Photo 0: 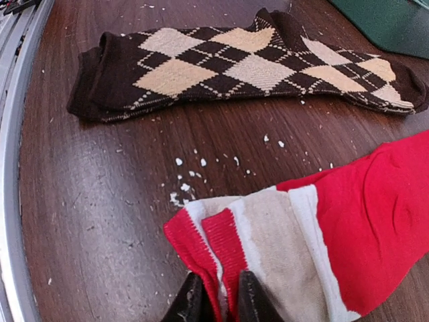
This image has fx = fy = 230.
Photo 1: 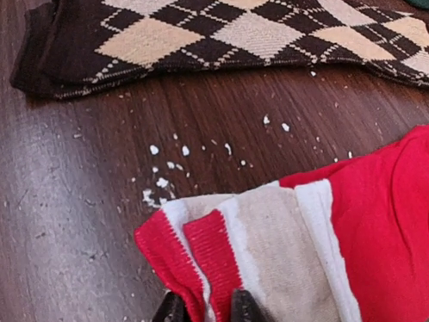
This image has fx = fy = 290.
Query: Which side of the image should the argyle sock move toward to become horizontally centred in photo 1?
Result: Right
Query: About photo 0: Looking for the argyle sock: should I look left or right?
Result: Left
